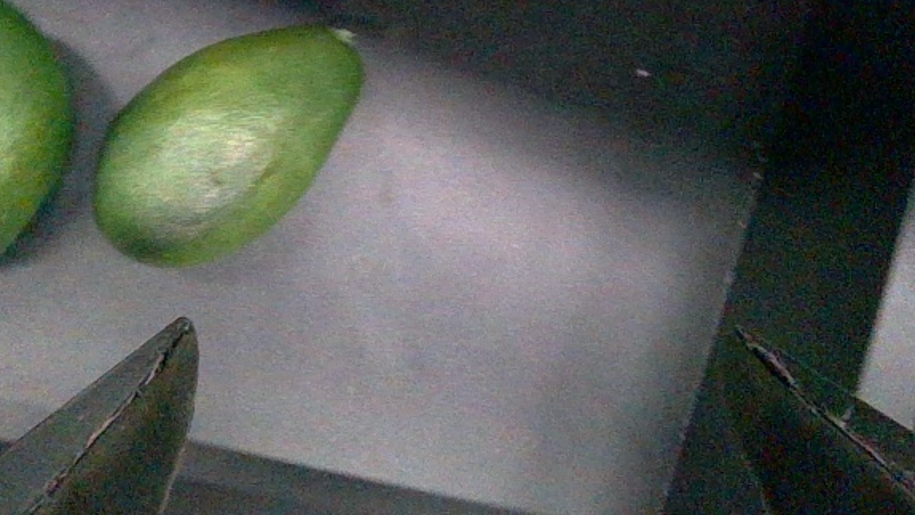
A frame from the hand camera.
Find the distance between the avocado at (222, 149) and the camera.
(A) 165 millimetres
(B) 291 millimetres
A
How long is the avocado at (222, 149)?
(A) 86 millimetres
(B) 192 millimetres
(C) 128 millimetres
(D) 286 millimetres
A
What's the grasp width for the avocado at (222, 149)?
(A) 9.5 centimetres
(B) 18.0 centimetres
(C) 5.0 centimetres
C
